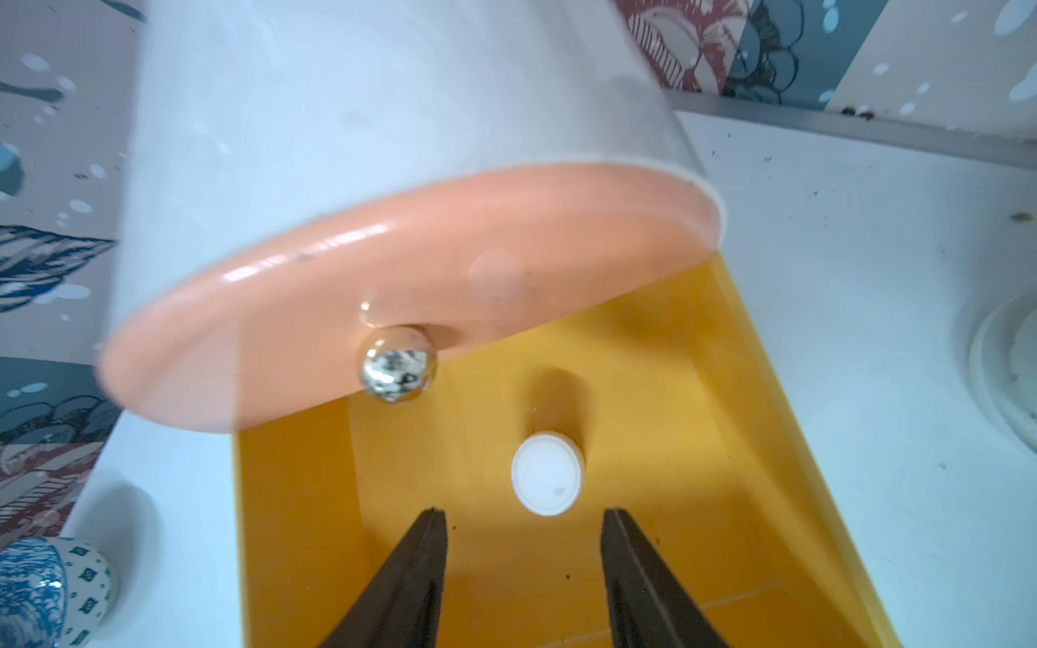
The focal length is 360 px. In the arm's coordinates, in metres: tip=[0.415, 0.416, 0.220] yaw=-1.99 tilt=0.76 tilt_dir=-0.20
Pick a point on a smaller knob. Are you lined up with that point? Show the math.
Smaller knob: at (397, 352)
Going straight down, the gripper lands at: (555, 487)
Offset right in the image: about -0.033 m
Offset up in the image: about 0.042 m
Image right, in the arm's axes = (cos(yaw), sin(yaw)) = (cos(-1.99), sin(-1.99)) = (-0.407, -0.913)
Image up, in the arm's axes = (-sin(yaw), cos(yaw)) = (0.913, -0.407)
Move = offset right * image right + offset up * image up = -0.033 * (-0.407, -0.913) + 0.042 * (0.913, -0.407) = (0.052, 0.013) m
New position = tip + move = (0.415, 0.416) + (0.052, 0.013) = (0.467, 0.429) m
Length of the move = sqrt(0.052^2 + 0.013^2) = 0.054 m
Lined up (within 0.02 m)? 0.054 >= 0.02, so no
